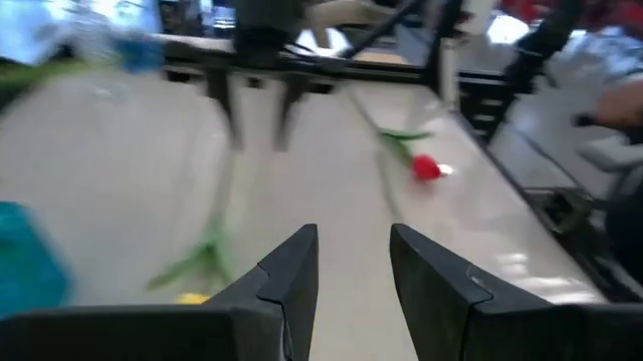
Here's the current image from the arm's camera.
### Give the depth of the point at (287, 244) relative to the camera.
roughly 89mm

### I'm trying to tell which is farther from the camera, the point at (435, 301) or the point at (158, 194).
the point at (158, 194)

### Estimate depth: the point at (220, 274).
roughly 301mm

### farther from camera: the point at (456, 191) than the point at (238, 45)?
yes

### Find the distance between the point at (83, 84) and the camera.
roughly 510mm

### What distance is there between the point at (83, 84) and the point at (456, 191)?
roughly 593mm

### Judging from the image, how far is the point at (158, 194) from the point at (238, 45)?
roughly 191mm

